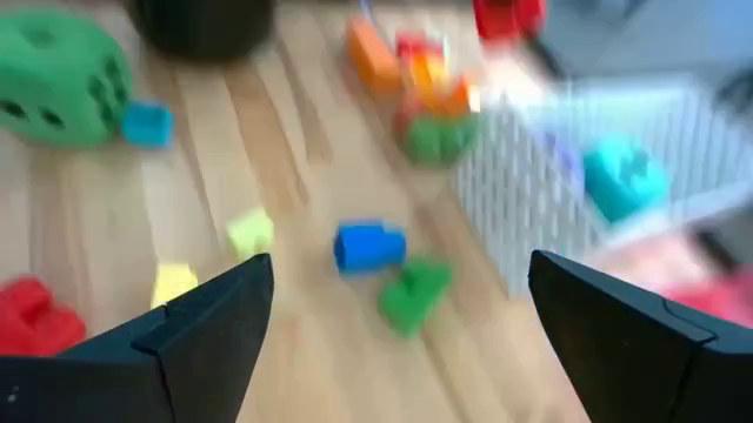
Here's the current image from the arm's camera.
(1) Is it accurate to tell a viewer of this photo that the green brick at (x=408, y=299) sits on the left side of the blue brick at (x=147, y=121)?
Solution: no
(2) Which direction, right or left in the image, do you nudge the green brick at (x=408, y=299) to move it nearer the blue brick at (x=147, y=121)?
Solution: left
